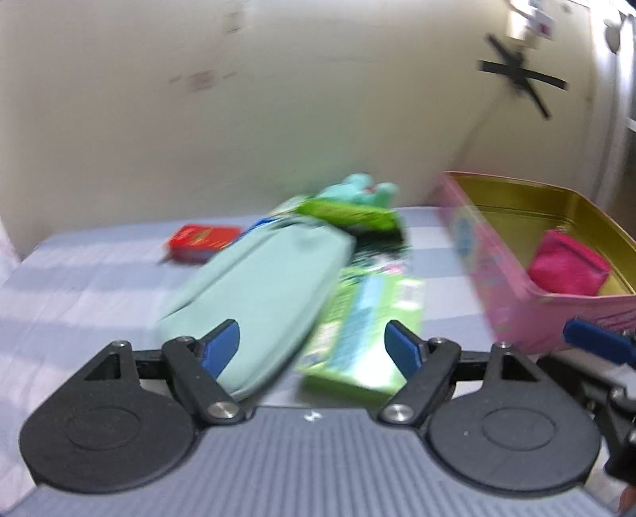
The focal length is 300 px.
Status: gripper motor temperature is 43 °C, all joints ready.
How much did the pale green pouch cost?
The photo can't show that.

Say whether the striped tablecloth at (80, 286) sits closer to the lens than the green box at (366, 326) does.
no

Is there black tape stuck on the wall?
Yes, in a crossed shape.

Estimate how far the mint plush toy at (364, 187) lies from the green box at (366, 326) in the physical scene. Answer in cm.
around 22.8 centimetres

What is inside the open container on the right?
A small dark pink item.

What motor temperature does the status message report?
The status message reports a gripper motor temperature of 43 °C.

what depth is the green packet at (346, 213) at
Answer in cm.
around 32.3 centimetres

